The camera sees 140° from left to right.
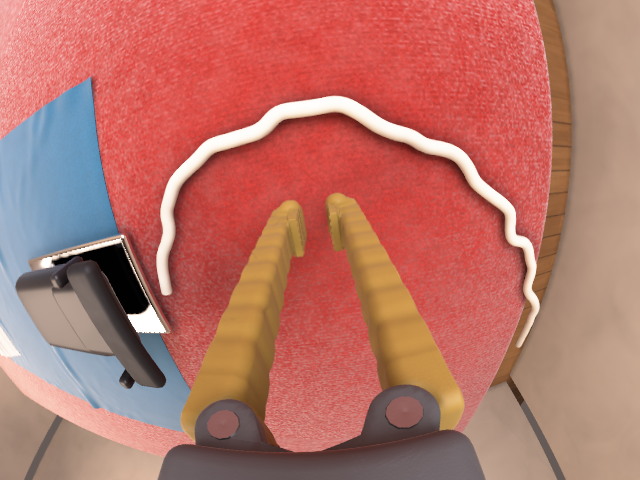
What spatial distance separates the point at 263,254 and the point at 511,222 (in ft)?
1.000

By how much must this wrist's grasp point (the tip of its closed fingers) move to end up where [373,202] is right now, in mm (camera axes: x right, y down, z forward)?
(62, -23, 45)

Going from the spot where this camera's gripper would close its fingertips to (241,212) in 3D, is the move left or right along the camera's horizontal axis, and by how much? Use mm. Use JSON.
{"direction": "left", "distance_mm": 83}

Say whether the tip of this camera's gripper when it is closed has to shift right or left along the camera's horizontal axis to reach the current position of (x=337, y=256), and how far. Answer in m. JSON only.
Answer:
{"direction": "right", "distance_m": 0.024}

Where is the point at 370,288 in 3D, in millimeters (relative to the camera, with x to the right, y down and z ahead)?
(21, 20, 108)

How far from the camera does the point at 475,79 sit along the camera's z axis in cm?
21.8

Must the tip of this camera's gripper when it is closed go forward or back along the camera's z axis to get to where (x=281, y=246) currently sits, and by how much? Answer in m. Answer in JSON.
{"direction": "back", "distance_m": 0.066}

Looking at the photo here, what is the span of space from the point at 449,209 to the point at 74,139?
49.9cm

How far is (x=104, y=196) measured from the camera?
260 millimetres

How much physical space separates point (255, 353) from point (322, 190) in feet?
0.683

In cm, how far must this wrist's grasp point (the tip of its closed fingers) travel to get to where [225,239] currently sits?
12.2

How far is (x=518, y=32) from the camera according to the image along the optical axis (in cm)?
18.5

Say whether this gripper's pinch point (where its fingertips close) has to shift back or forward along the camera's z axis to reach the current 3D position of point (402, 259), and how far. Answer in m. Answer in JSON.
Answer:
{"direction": "forward", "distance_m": 0.074}

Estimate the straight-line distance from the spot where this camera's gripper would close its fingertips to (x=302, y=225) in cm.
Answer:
1.4

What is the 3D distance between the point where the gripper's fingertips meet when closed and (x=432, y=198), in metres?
0.142

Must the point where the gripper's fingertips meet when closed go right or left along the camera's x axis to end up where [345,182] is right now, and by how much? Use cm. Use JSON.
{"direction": "right", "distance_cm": 3.0}

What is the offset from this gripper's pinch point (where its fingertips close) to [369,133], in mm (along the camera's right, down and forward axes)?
(54, -91, 14)

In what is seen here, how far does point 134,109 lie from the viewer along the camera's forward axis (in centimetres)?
22.2

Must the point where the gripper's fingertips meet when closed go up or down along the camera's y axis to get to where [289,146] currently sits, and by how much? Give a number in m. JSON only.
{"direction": "up", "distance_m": 0.077}

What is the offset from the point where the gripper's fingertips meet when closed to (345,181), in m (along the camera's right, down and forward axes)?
(0.030, -0.044, 0.035)
